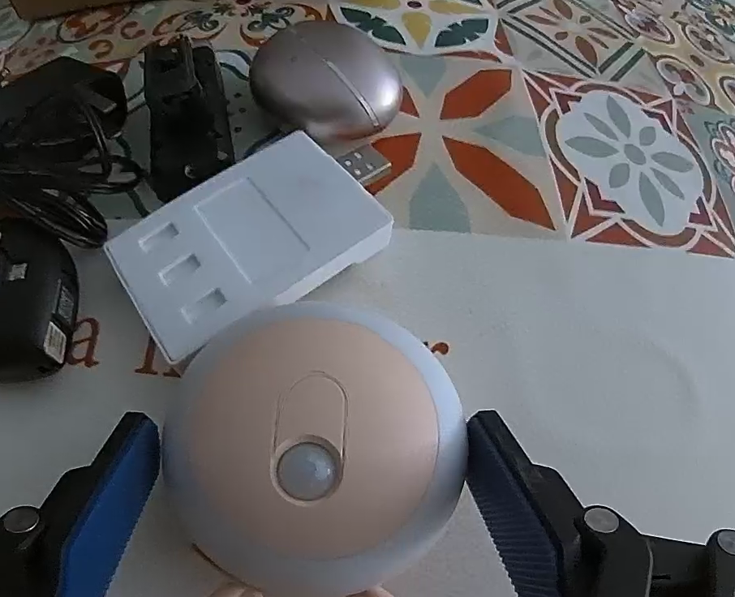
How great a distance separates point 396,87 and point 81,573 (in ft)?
0.545

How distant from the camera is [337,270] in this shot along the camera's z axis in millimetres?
141

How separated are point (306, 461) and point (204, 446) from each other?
21 mm

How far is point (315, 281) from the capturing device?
5.42 inches

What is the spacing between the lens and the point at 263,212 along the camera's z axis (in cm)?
14.2

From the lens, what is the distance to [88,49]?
209 millimetres

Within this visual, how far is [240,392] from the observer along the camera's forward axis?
0.098m

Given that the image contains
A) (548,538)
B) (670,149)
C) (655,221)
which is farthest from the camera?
(670,149)

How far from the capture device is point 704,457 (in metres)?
0.129

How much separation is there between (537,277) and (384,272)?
5.0 centimetres

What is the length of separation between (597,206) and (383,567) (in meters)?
0.145

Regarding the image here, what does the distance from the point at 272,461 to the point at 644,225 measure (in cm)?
15.8

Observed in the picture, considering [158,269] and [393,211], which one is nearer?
[158,269]

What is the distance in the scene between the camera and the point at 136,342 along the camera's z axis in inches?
5.46

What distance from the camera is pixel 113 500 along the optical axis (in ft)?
0.268

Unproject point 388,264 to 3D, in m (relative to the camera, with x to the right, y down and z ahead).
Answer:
(0.006, -0.010, 0.155)

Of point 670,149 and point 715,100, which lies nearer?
point 670,149

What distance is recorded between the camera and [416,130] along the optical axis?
0.184m

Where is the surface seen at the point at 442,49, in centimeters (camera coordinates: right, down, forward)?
(3.7, -11.5, 21.1)

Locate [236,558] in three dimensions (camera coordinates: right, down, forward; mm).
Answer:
(-26, 54, 91)

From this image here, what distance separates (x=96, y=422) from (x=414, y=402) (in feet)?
0.301

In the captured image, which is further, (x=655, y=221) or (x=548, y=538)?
(x=655, y=221)

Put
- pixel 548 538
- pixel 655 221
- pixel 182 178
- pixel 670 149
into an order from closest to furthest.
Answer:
pixel 548 538
pixel 182 178
pixel 655 221
pixel 670 149
